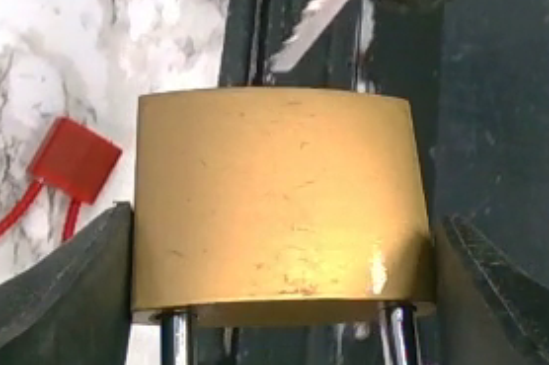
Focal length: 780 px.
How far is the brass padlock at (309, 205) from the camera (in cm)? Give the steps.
Real span ≈ 5.5 cm
Edge pixels: (135, 209), (423, 203)
Span in pixels = √((423 - 135)² + (209 - 203)²) = 288 px
Depth = focal length × real span / span in pixels = 780 × 5.5 / 288 = 14.9 cm
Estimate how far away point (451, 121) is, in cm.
49.8
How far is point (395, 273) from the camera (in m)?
0.143
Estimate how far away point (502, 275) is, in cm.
10.9
